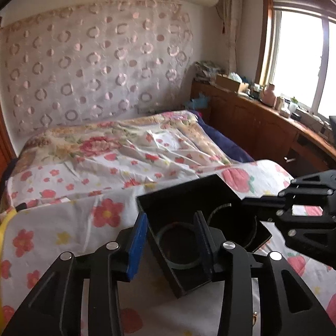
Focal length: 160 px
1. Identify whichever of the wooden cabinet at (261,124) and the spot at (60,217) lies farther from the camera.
the wooden cabinet at (261,124)
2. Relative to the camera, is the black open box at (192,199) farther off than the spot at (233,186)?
nope
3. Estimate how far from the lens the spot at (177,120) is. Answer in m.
1.202 m
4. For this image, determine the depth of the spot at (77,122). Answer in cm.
163.1 cm
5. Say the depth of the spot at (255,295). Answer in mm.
134 mm
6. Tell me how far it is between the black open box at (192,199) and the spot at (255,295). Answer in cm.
17.2 cm
